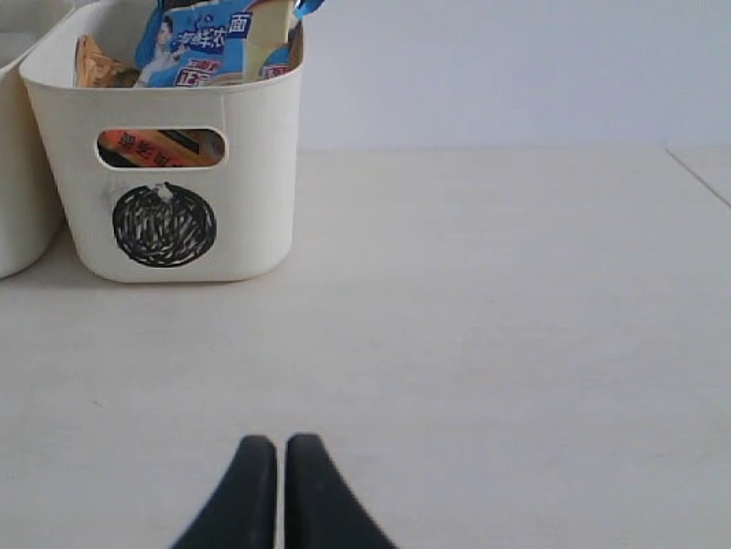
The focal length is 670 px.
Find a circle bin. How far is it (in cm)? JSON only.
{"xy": [229, 234], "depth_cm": 44.7}
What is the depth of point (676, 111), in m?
0.630
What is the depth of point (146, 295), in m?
0.466
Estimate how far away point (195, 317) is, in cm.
44.5
